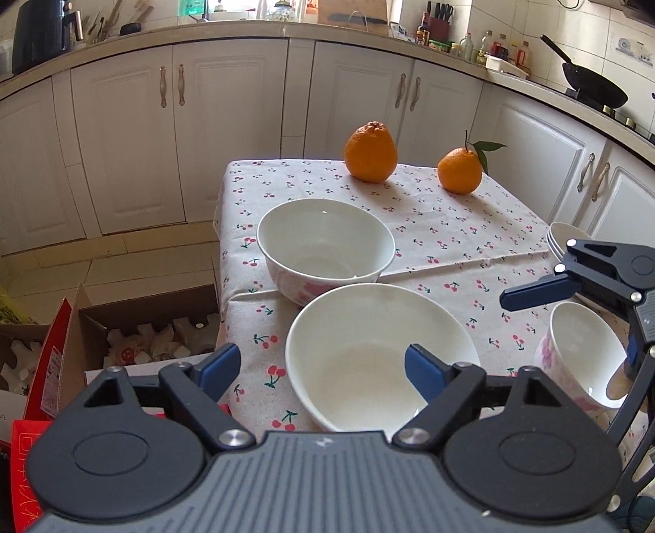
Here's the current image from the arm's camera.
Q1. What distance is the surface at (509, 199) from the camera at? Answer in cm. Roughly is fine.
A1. 53 centimeters or so.

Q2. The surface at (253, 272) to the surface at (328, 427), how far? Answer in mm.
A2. ~177 millimeters

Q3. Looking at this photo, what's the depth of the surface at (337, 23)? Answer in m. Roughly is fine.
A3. Approximately 1.05 meters.

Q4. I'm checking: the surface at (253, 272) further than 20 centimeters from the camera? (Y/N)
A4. Y

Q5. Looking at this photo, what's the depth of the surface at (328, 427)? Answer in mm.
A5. Somewhere near 125 millimeters.

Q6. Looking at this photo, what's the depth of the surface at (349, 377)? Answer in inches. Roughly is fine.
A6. Roughly 8 inches.

